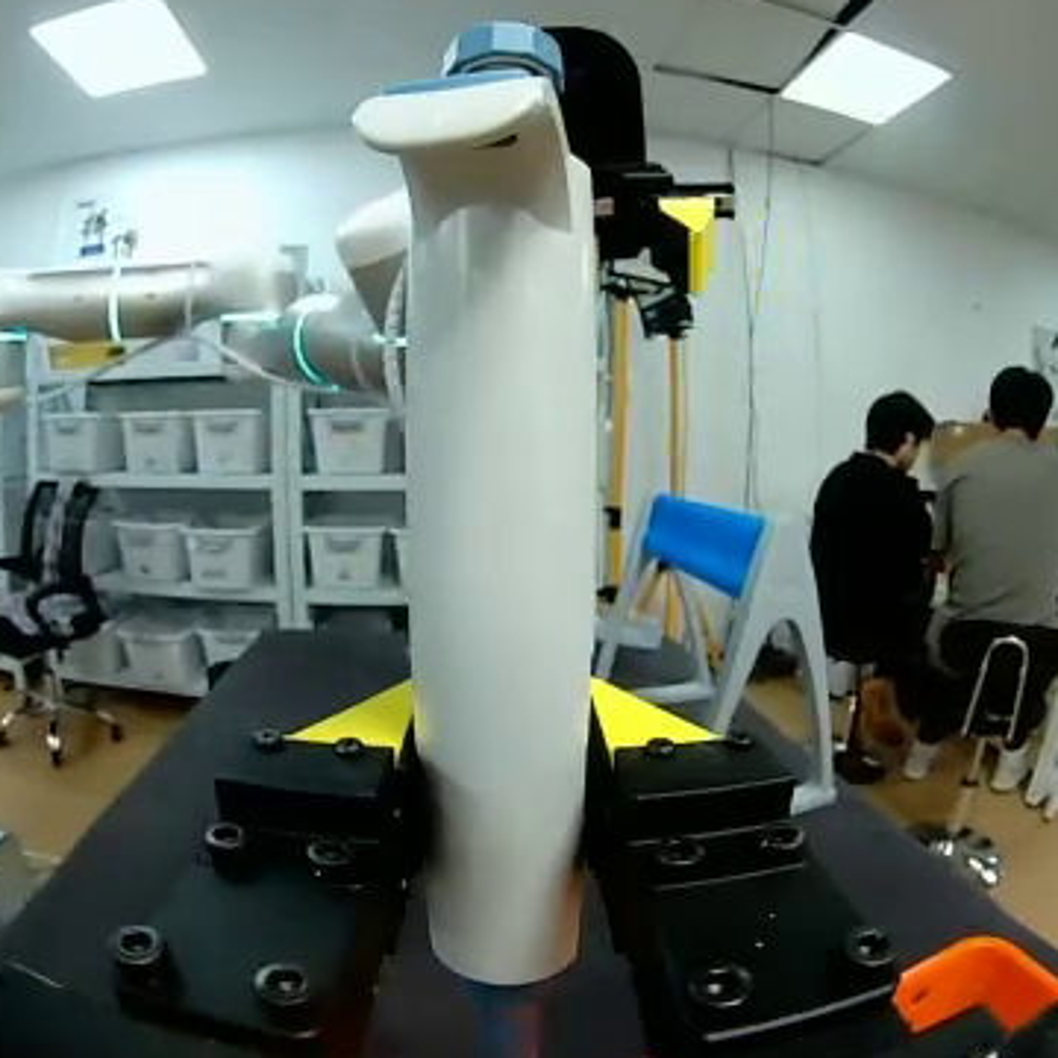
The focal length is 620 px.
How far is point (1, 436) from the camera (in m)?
2.011
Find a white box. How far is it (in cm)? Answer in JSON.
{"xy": [351, 436], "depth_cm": 214.4}
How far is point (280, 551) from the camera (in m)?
2.134
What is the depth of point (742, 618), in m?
0.435
